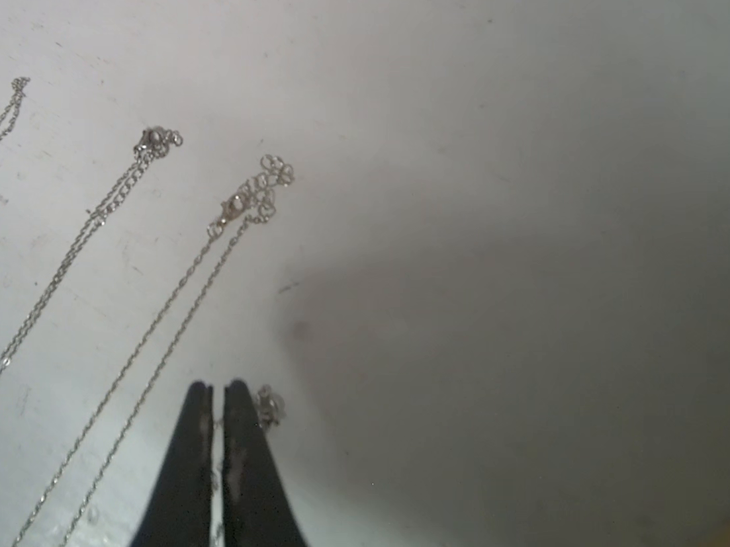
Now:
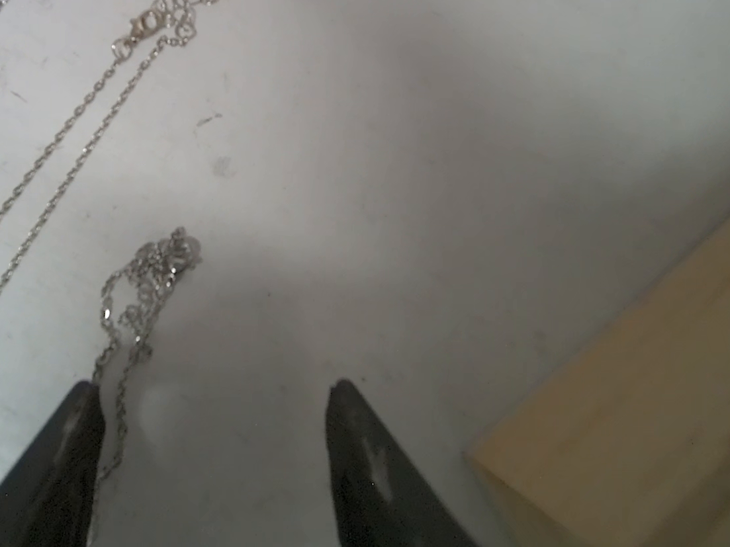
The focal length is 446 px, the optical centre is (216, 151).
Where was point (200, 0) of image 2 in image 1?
[278, 182]
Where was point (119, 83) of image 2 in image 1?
[213, 257]
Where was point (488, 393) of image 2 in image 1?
out of view
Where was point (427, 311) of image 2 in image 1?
[507, 482]
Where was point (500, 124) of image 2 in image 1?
[580, 289]
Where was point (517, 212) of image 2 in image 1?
[605, 383]
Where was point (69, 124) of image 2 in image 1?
[175, 293]
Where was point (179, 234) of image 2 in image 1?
[265, 391]
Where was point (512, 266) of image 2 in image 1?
[602, 441]
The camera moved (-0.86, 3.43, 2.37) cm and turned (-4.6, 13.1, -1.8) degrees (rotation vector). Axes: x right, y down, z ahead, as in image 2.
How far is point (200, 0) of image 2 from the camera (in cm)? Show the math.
Same point in image 1: (278, 182)
Lens distortion: small, but non-square pixels can throw off triangulation
Depth by eye ≈ 11.5 cm
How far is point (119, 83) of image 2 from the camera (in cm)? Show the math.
Same point in image 1: (213, 257)
Lens distortion: small
Without the rotation = (213, 257) rotated by (4.6, -13.1, 1.8) degrees = (107, 220)
Disparity in y = 220 − 83 = 137 px
Pixels from centre = 220 − 151 = 69 px
Depth = (focal length × move down − pixels from centre × move ahead) / disparity = (446 × 3.43 − 69 × 2.37) / 137 = (1529.78 − 163.53) / 137 = 1366.25 / 137 = 10.0 cm
